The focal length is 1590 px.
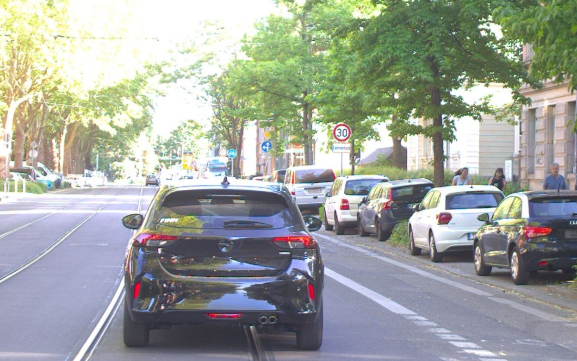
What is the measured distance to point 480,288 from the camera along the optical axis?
22.5 meters

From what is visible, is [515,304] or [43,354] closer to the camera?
[43,354]

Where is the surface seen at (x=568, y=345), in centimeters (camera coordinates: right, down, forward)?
(266, 156, 1501)

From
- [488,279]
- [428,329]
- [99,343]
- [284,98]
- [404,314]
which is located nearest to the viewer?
[99,343]

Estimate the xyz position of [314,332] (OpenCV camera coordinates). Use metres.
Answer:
(0.22, 1.23, 13.00)

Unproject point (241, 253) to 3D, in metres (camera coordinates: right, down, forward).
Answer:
(-0.37, 0.58, 12.65)

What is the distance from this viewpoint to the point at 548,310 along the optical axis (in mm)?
19353

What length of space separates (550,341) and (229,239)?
4255mm

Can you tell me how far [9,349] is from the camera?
13317 millimetres

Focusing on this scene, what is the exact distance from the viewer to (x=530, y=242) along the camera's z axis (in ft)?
79.2

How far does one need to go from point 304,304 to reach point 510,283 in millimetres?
11955

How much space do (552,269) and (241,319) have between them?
39.2 ft

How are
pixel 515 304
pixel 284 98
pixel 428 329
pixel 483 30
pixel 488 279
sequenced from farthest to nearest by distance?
pixel 284 98 → pixel 483 30 → pixel 488 279 → pixel 515 304 → pixel 428 329

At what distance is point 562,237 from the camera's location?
23.4 meters

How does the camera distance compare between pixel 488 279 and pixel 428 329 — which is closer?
pixel 428 329

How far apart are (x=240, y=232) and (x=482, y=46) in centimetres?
2141

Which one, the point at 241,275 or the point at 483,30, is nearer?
the point at 241,275

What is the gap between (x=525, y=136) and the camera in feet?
199

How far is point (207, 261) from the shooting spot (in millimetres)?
12647

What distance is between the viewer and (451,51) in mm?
33310

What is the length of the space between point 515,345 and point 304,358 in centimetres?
263

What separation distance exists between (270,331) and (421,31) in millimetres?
21747

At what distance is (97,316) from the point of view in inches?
649
